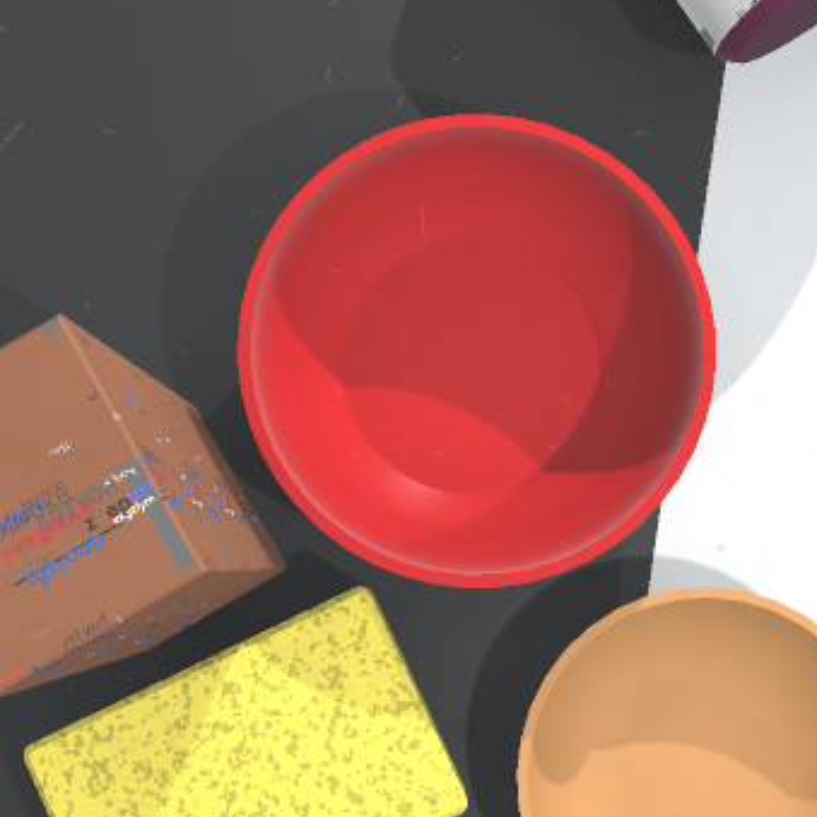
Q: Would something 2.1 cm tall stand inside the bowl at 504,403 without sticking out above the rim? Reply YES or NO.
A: YES
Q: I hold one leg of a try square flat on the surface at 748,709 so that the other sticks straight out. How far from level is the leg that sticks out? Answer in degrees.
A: Roughly 89°
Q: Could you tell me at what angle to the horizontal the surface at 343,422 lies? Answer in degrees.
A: Roughly 35°
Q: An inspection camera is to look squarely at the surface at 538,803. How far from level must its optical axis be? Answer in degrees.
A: Roughly 34°
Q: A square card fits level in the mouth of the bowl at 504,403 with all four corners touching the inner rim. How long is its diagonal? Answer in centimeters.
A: Roughly 12.3 cm
